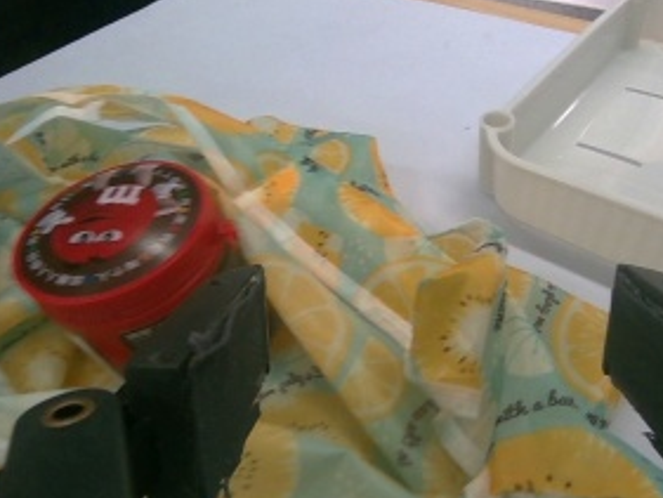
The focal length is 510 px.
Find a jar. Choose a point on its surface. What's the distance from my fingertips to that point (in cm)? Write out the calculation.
Where the fingertips would meet: pixel (433, 308), depth ≈ 11.2 cm
Jar: pixel (126, 251), depth ≈ 15.6 cm
Forward = object depth - fingertip depth = 15.6 - 11.2 = 4.4 cm
Right of the fingertips ≈ -9.0 cm
Down from the fingertips ≈ -1.4 cm
Total distance = √(forward² + right² + down²) = √(4.4² + (-9.0)² + (-1.4)²) = 10.1 cm
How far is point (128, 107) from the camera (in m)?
0.23
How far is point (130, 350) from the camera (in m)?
0.17
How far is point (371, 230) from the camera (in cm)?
19.0
